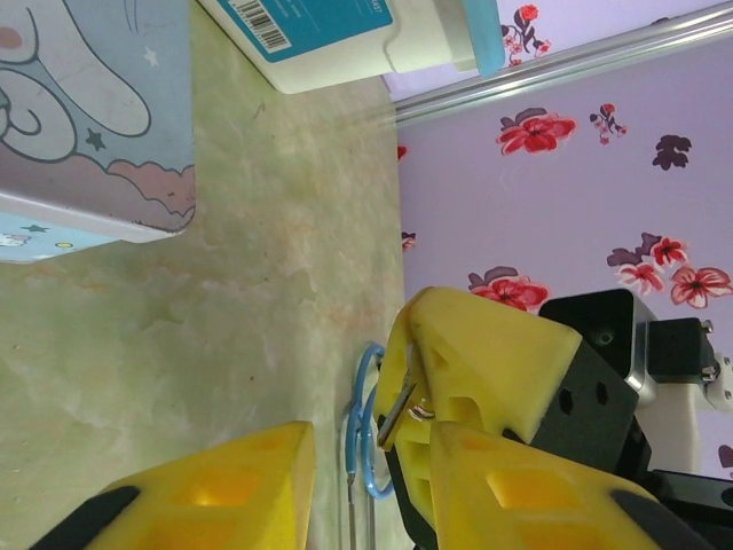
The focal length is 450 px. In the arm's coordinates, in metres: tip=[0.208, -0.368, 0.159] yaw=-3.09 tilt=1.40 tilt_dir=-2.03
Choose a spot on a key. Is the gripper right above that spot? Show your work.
Key: at (400, 410)
Spot straight below the gripper: left of the image
Gap right in the image ~ 0.020 m
Gap up in the image ~ 0.006 m
Image right, in the arm's axes = (cos(yaw), sin(yaw)) = (cos(-3.09), sin(-3.09)) = (-0.999, -0.052)
Image up, in the arm's axes = (-sin(yaw), cos(yaw)) = (0.052, -0.999)
Move = gap right * image right + gap up * image up = 0.020 * (-0.999, -0.052) + 0.006 * (0.052, -0.999) = (-0.020, -0.007) m
Target = tip + move = (0.208, -0.368) + (-0.020, -0.007) = (0.188, -0.375) m
Length of the move = sqrt((-0.020)**2 + (-0.007)**2) = 0.021 m
Lined up (within 0.02 m)? 0.021 >= 0.02, so no
